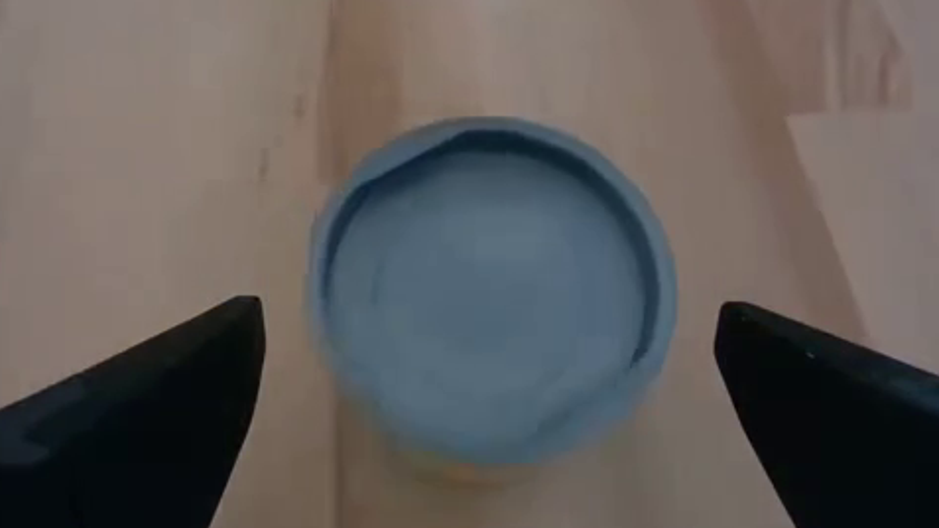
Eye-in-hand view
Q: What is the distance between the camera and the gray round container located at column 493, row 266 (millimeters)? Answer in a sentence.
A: The camera is separated from the gray round container located at column 493, row 266 by 121 millimeters.
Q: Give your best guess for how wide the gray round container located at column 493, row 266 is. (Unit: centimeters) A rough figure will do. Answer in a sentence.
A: Side to side, the width of the gray round container located at column 493, row 266 is about 6 centimeters.
